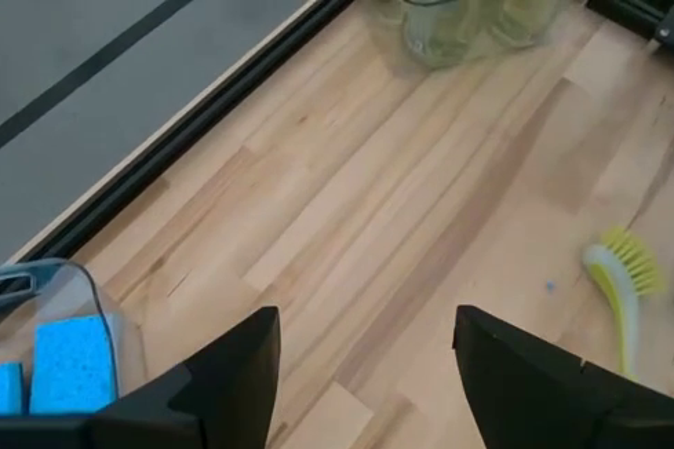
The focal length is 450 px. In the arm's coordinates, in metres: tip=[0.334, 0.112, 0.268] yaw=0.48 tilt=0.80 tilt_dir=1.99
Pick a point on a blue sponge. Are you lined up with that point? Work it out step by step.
Blue sponge: at (73, 365)
Going straight down, the gripper lands at: (326, 423)
Gap right in the image ≈ -0.199 m
Gap up in the image ≈ 0.040 m
Image right, in the arm's axes = (cos(yaw), sin(yaw)) = (cos(0.48), sin(0.48)) = (0.887, 0.462)
Image up, in the arm's axes = (-sin(yaw), cos(yaw)) = (-0.462, 0.887)
Move = gap right × image right + gap up × image up = -0.199 × (0.887, 0.462) + 0.040 × (-0.462, 0.887) = (-0.195, -0.056) m
Goal = tip + move = (0.334, 0.112) + (-0.195, -0.056) = (0.139, 0.056) m
Distance to move = √((-0.195)² + (-0.056)²) = 0.203 m
Lined up (within 0.02 m)? 0.203 ≥ 0.02, so no
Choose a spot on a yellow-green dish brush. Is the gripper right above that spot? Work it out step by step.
Yellow-green dish brush: at (619, 260)
Going straight down, the gripper lands at: (326, 423)
Gap right in the image ≈ 0.254 m
Gap up in the image ≈ 0.128 m
Image right, in the arm's axes = (cos(yaw), sin(yaw)) = (cos(0.48), sin(0.48)) = (0.887, 0.462)
Image up, in the arm's axes = (-sin(yaw), cos(yaw)) = (-0.462, 0.887)
Move = gap right × image right + gap up × image up = 0.254 × (0.887, 0.462) + 0.128 × (-0.462, 0.887) = (0.166, 0.231) m
Goal = tip + move = (0.334, 0.112) + (0.166, 0.231) = (0.500, 0.343) m
Distance to move = √(0.166² + 0.231²) = 0.284 m
Lined up (within 0.02 m)? 0.284 ≥ 0.02, so no
